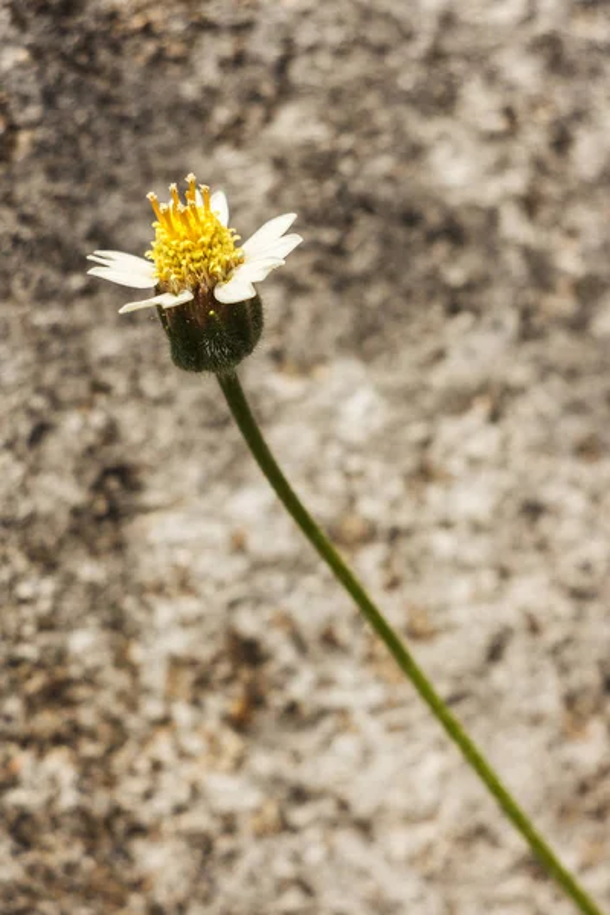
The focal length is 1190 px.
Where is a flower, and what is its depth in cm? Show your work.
Location: (197, 253)
Endpoints: (89, 270), (299, 237)
Apparent size = sqrt((299 - 89)**2 + (270 - 237)**2) = 213 px
Real size ~ 1.5 cm
Depth = focal length * real size / apparent size = 1190 * 1.5 / 213 = 8.4 cm
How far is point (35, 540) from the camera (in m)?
0.109
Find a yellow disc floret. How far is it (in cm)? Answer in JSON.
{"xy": [191, 241], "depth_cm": 8.3}
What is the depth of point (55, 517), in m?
0.110
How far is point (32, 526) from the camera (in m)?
0.109
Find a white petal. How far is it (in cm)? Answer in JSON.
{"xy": [157, 301], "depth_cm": 7.7}
